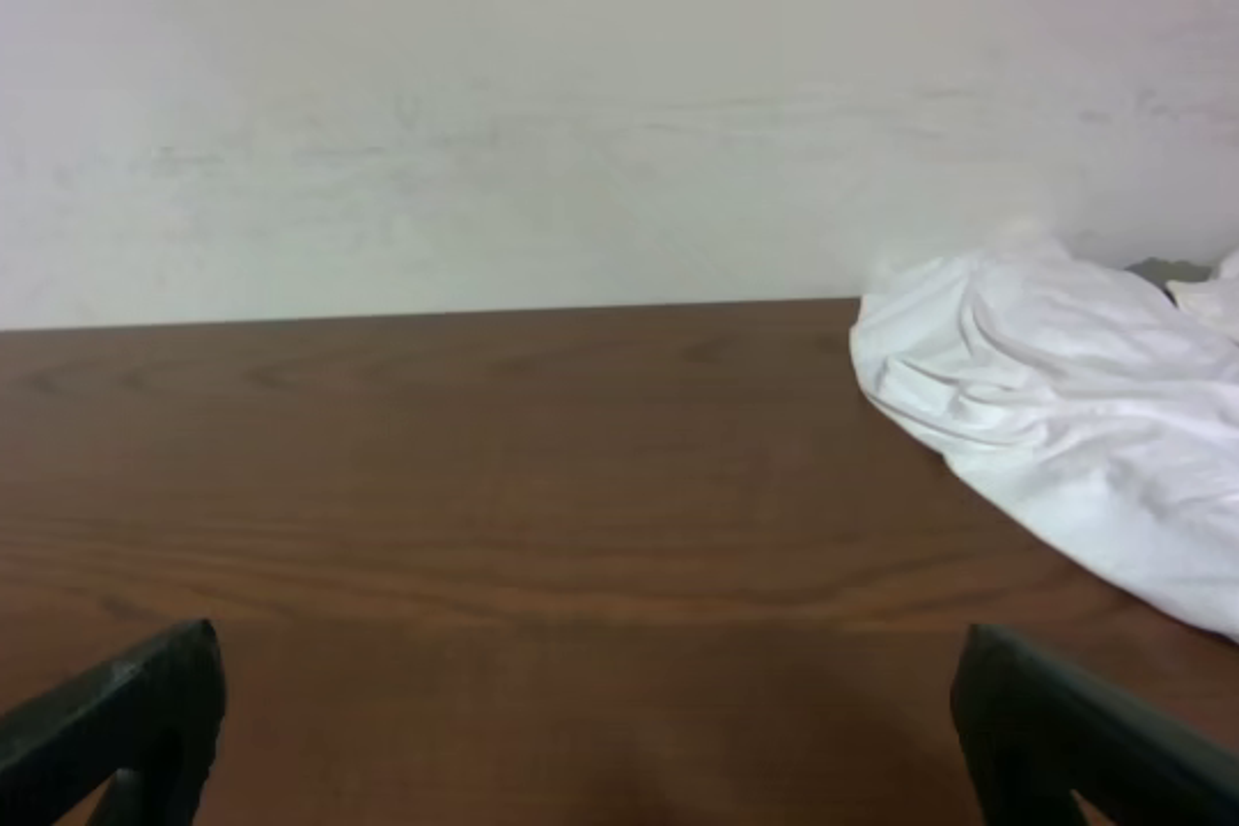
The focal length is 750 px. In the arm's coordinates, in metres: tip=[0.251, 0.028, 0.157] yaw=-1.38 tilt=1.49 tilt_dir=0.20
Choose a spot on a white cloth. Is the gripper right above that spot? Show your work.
White cloth: at (1100, 411)
Going straight down, the gripper lands: below the image
Offset right in the image: about 0.246 m
Offset up in the image: about 0.267 m
Image right, in the arm's axes = (cos(yaw), sin(yaw)) = (cos(-1.38), sin(-1.38)) = (0.190, -0.982)
Image up, in the arm's axes = (-sin(yaw), cos(yaw)) = (0.982, 0.190)
Move = offset right * image right + offset up * image up = 0.246 * (0.190, -0.982) + 0.267 * (0.982, 0.190) = (0.309, -0.191) m
New position = tip + move = (0.251, 0.028) + (0.309, -0.191) = (0.560, -0.163) m
Distance to move = sqrt(0.309^2 + (-0.191)^2) = 0.363 m
Lined up (within 0.02 m)? 0.363 >= 0.02, so no
